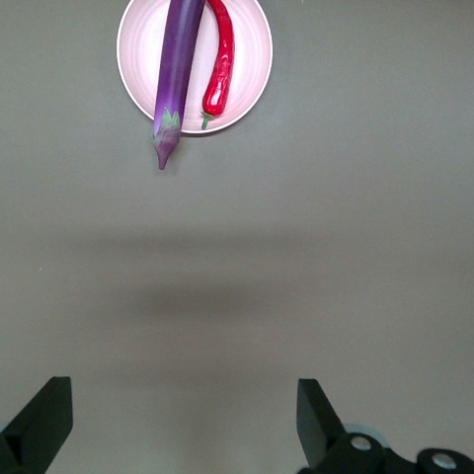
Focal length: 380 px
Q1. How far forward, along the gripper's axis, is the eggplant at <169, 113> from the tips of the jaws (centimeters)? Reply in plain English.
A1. Close to 31.6 centimeters.

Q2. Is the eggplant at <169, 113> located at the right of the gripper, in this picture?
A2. nope

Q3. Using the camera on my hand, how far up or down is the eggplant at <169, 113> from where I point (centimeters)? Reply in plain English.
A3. I'd say 19.0 centimeters up.

